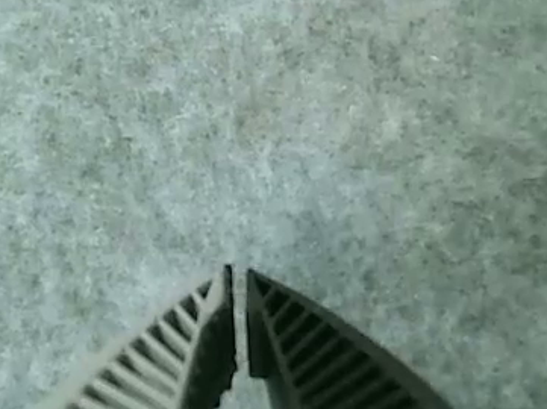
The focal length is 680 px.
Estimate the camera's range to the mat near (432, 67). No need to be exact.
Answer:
Approximately 16 cm.
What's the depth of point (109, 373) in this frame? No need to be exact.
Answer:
Approximately 10 cm.
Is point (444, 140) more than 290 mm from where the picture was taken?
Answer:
No.
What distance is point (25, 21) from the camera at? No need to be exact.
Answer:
Approximately 17 cm.
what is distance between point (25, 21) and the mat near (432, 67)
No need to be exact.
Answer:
Approximately 10 cm.
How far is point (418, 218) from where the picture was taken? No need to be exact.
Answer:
Approximately 15 cm.
